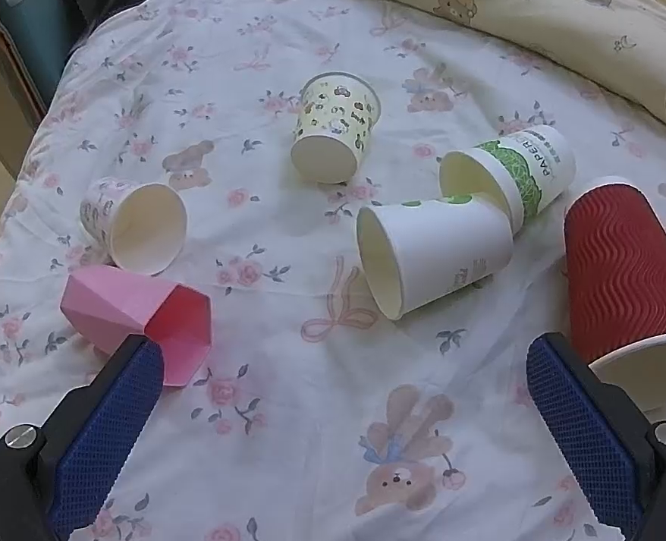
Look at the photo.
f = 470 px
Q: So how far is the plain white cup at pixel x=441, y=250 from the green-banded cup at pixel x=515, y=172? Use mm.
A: 77
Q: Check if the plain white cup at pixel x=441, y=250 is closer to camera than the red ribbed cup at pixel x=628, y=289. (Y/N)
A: N
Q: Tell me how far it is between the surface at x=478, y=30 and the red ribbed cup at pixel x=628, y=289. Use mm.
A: 388
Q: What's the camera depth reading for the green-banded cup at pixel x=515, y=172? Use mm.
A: 276
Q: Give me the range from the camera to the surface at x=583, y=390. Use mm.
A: 88
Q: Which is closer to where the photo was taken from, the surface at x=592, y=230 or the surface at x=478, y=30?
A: surface at x=592, y=230
